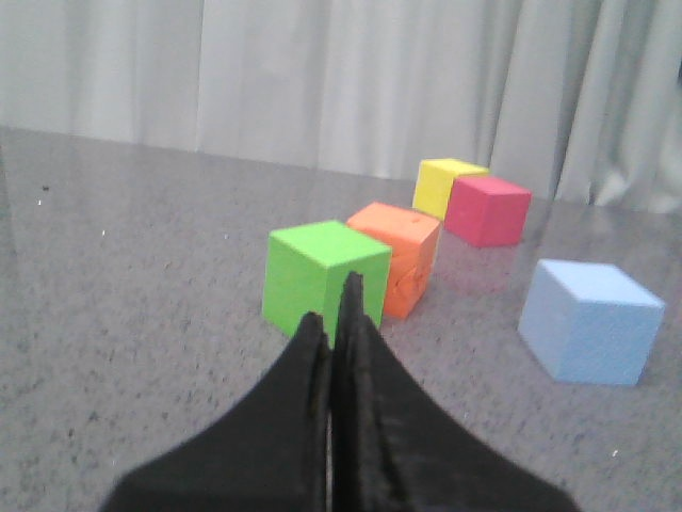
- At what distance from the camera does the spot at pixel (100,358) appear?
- 30 centimetres
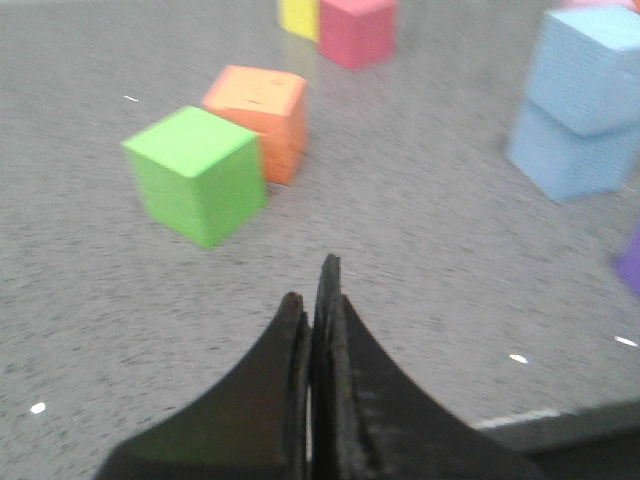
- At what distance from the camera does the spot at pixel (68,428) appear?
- 24 centimetres
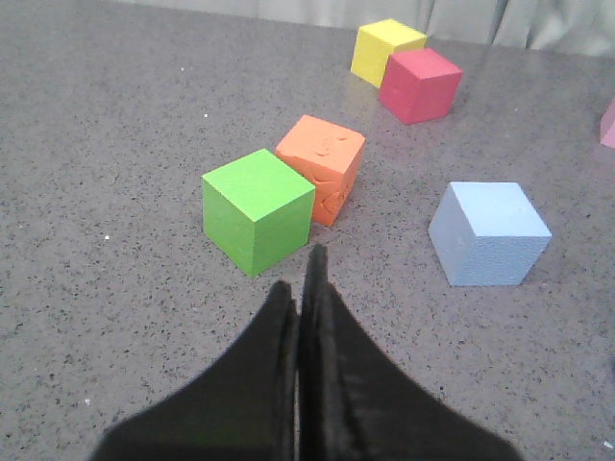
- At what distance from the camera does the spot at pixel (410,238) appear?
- 40 centimetres
